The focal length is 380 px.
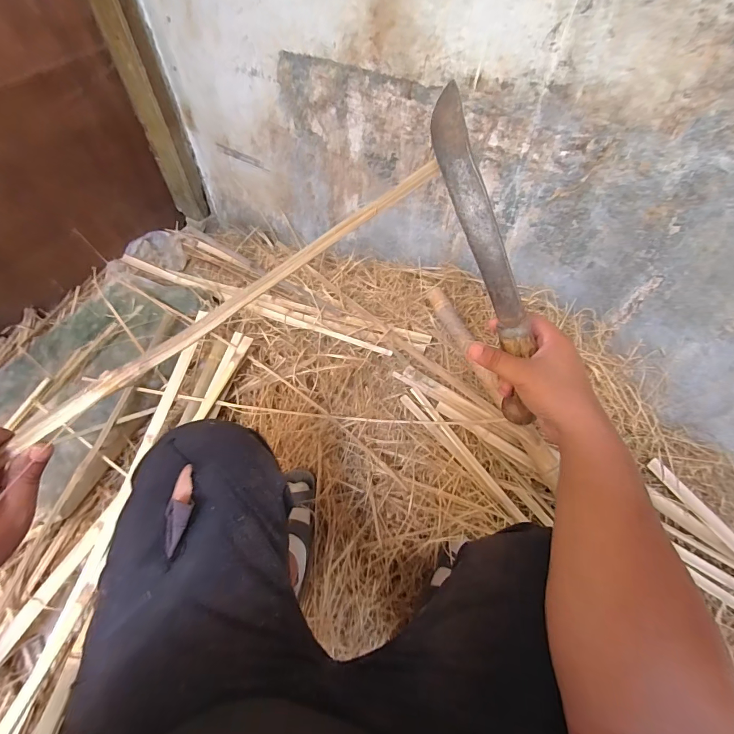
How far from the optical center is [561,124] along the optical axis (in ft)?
1.928

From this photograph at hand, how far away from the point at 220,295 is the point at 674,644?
108.5 centimetres

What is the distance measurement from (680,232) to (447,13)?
19.69 inches

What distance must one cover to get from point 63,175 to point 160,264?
31.3 cm

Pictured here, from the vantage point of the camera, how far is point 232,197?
1195mm

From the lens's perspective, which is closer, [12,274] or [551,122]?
[551,122]

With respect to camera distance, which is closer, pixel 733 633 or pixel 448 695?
pixel 448 695

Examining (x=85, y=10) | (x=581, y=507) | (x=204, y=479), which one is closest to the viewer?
(x=581, y=507)

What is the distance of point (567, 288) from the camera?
30.56 inches

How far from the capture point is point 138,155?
108.9 cm

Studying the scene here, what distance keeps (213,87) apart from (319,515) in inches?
39.88

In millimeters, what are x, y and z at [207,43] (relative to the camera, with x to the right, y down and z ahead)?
(-349, -708, 832)

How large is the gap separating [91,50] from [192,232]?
0.493m

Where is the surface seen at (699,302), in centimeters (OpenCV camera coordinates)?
(58.9, -11.5, 65.7)

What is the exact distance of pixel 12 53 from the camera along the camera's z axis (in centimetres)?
79.2

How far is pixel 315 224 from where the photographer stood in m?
1.052

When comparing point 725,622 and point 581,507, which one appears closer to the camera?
point 581,507

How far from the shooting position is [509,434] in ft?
2.518

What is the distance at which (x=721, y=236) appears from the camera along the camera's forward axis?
575mm

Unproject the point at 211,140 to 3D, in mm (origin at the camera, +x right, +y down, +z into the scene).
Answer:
(-430, -628, 1057)

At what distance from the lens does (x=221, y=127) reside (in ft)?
3.276

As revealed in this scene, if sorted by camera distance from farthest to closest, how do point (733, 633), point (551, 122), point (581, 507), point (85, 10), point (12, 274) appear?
point (12, 274)
point (85, 10)
point (733, 633)
point (551, 122)
point (581, 507)
